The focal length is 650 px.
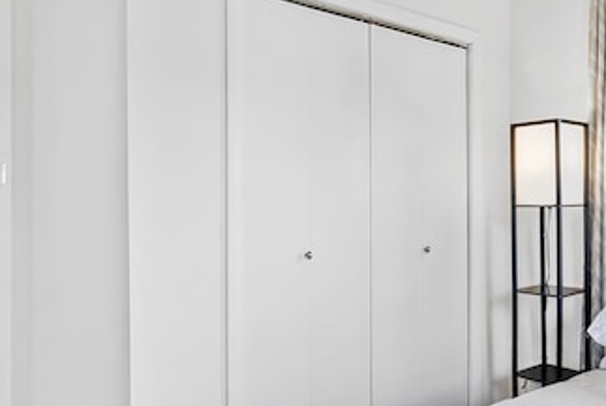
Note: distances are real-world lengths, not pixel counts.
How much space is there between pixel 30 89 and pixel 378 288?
5.15 feet

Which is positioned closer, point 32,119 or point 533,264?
point 32,119

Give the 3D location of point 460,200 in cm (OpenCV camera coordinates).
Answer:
(80, -2, 320)

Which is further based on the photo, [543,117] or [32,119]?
[543,117]

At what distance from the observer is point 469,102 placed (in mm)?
3255

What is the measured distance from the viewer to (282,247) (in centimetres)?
257

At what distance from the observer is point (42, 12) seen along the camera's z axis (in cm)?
269

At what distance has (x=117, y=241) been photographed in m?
2.28

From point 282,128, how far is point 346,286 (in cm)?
71

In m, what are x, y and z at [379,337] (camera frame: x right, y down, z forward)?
(0.35, 0.60, 2.86)

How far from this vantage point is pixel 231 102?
2449 millimetres

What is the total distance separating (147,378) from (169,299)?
270mm

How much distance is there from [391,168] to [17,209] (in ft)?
4.97

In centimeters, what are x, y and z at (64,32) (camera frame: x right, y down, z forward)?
(-83, -60, 256)

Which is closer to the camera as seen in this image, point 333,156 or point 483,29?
point 333,156

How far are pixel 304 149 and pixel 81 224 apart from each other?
33.8 inches

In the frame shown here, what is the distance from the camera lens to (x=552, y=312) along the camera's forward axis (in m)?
3.17

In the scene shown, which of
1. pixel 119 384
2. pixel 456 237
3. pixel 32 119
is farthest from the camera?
pixel 456 237

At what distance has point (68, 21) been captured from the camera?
2.55 meters

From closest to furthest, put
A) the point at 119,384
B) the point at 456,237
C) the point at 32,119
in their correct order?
1. the point at 119,384
2. the point at 32,119
3. the point at 456,237

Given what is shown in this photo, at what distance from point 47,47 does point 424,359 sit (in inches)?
79.8

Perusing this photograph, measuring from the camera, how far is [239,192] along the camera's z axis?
2445 mm

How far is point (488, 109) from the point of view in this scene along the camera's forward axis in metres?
3.33
